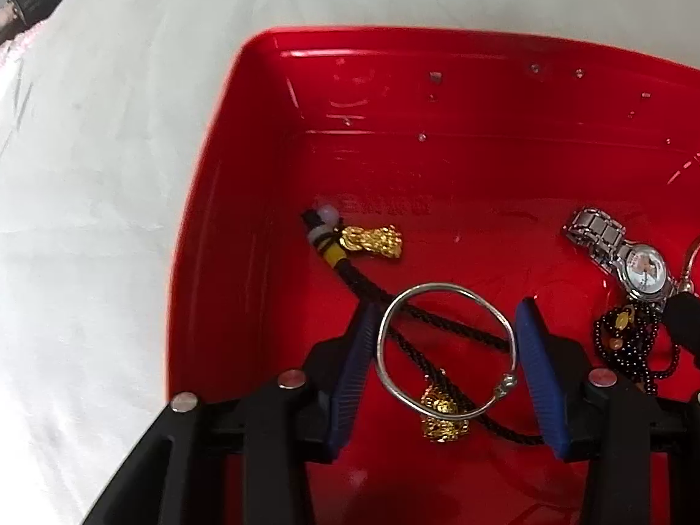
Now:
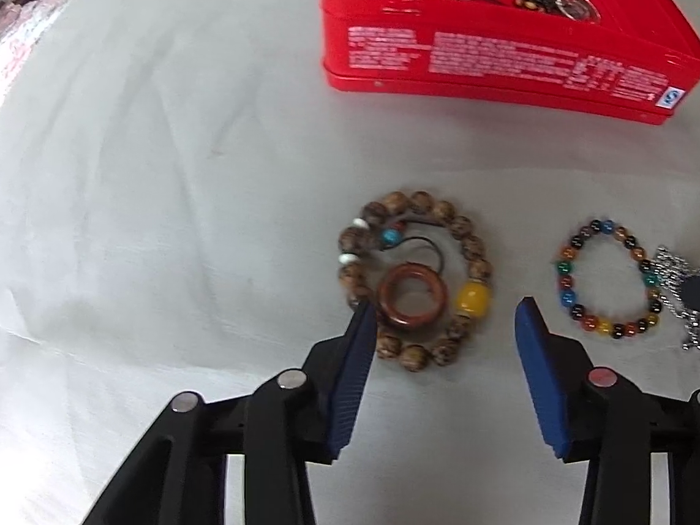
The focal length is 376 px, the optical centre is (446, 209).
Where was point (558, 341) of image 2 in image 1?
on the gripper
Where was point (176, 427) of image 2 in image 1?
on the gripper
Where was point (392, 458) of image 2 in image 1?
out of view
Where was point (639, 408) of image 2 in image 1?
on the gripper
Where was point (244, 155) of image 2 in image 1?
out of view
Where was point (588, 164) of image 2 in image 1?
out of view
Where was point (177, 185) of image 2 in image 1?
out of view
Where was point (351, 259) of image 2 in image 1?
out of view
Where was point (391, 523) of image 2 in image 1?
out of view
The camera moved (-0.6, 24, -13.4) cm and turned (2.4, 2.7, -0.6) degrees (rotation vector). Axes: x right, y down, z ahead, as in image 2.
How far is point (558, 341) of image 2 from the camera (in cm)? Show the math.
In image 1: it moves with the camera, so can't triangulate
Estimated depth ≈ 9.2 cm
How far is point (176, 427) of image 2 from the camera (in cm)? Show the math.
In image 1: it moves with the camera, so can't triangulate
Estimated depth ≈ 5.2 cm
